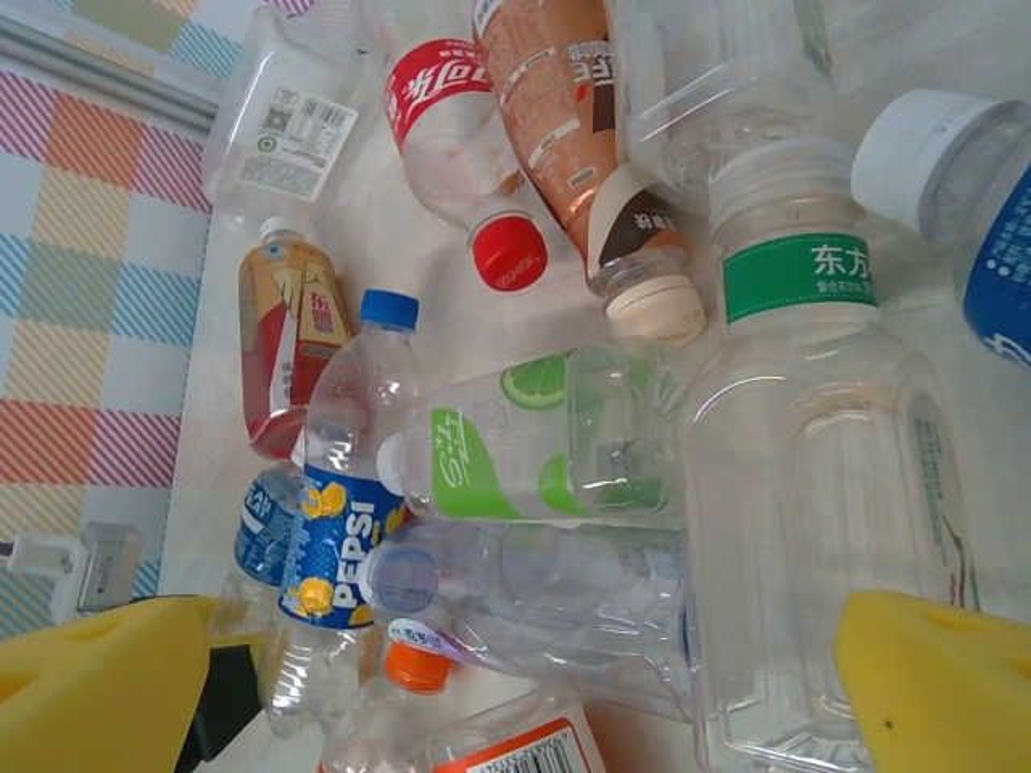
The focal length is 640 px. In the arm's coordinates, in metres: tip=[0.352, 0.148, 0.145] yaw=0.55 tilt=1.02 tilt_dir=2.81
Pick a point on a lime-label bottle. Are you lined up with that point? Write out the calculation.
Lime-label bottle: at (516, 443)
Going straight down, the gripper lands at: (771, 598)
Error right in the picture ≈ -0.079 m
Error up in the picture ≈ 0.046 m
Picture right, in the arm's axes = (cos(yaw), sin(yaw)) = (cos(0.55), sin(0.55)) = (0.853, 0.523)
Picture up, in the arm's axes = (-sin(yaw), cos(yaw)) = (-0.523, 0.853)
Move = error right × picture right + error up × picture up = -0.079 × (0.853, 0.523) + 0.046 × (-0.523, 0.853) = (-0.091, -0.002) m
New position = tip + move = (0.352, 0.148) + (-0.091, -0.002) = (0.261, 0.146) m
Distance to move = √((-0.091)² + (-0.002)²) = 0.091 m
Lined up (within 0.02 m)? 0.091 ≥ 0.02, so no
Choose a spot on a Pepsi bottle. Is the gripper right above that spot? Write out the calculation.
Pepsi bottle: at (331, 532)
Going straight down, the gripper lands at: (771, 598)
Error right in the picture ≈ -0.207 m
Error up in the picture ≈ 0.022 m
Picture right, in the arm's axes = (cos(yaw), sin(yaw)) = (cos(0.55), sin(0.55)) = (0.853, 0.523)
Picture up, in the arm's axes = (-sin(yaw), cos(yaw)) = (-0.523, 0.853)
Move = error right × picture right + error up × picture up = -0.207 × (0.853, 0.523) + 0.022 × (-0.523, 0.853) = (-0.188, -0.089) m
New position = tip + move = (0.352, 0.148) + (-0.188, -0.089) = (0.164, 0.059) m
Distance to move = √((-0.188)² + (-0.089)²) = 0.208 m
Lined up (within 0.02 m)? 0.208 ≥ 0.02, so no
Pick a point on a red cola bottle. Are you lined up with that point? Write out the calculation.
Red cola bottle: at (451, 129)
Going straight down, the gripper lands at: (771, 598)
Error right in the picture ≈ -0.123 m
Error up in the picture ≈ 0.195 m
Picture right, in the arm's axes = (cos(yaw), sin(yaw)) = (cos(0.55), sin(0.55)) = (0.853, 0.523)
Picture up, in the arm's axes = (-sin(yaw), cos(yaw)) = (-0.523, 0.853)
Move = error right × picture right + error up × picture up = -0.123 × (0.853, 0.523) + 0.195 × (-0.523, 0.853) = (-0.207, 0.102) m
New position = tip + move = (0.352, 0.148) + (-0.207, 0.102) = (0.145, 0.250) m
Distance to move = √((-0.207)² + 0.102²) = 0.231 m
Lined up (within 0.02 m)? 0.231 ≥ 0.02, so no
